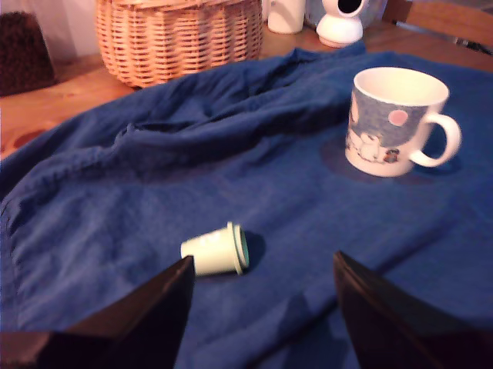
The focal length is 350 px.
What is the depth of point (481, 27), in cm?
71.5
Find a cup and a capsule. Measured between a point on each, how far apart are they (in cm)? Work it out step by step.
Cup: at (393, 118), depth ≈ 30.0 cm
Capsule: at (216, 249), depth ≈ 23.5 cm
Gap across the image ≈ 17.7 cm
Depth gap = 30.0 − 23.5 = 6.5 cm
Distance = √(gap across the image² + depth gap²) = √(17.7² + 6.5²) = 18.9 cm
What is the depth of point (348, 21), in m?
0.598
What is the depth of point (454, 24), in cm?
75.4
